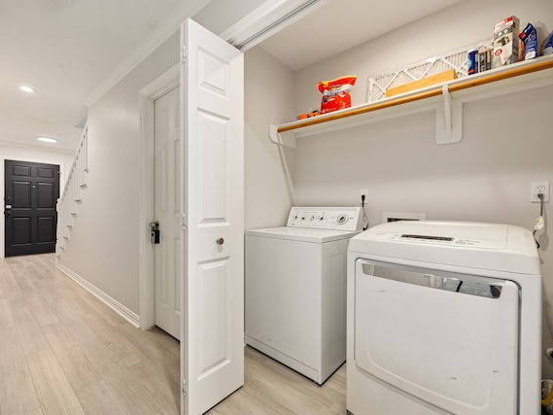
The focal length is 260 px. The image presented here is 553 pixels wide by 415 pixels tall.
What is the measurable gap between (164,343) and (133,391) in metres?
0.53

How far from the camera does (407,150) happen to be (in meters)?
1.88

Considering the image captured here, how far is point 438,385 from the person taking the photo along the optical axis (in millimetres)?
990

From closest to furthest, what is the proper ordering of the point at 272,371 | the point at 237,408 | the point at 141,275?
the point at 237,408
the point at 272,371
the point at 141,275

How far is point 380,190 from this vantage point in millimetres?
1992

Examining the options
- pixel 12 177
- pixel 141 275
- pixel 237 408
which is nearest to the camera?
pixel 237 408

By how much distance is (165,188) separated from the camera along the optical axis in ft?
6.89

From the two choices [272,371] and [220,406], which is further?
[272,371]

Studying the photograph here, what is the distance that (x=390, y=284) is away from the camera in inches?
43.4

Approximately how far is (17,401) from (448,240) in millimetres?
2263

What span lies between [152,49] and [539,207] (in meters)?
2.84

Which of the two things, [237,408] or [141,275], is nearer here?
[237,408]

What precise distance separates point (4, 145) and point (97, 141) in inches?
151

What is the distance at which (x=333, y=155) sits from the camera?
2231 mm

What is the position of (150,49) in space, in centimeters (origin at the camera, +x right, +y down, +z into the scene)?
(-105, -131, 210)

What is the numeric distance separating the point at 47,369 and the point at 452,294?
2.30 meters

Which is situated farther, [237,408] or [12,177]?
[12,177]

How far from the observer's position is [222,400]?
54.5 inches

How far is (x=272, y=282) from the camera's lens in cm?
176

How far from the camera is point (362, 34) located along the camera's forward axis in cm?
197

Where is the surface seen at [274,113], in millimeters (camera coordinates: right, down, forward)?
(-22, -818, 2247)

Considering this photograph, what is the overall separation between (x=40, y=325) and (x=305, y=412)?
2.36 metres

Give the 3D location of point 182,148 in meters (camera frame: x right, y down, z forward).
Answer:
(-0.46, -0.29, 1.24)
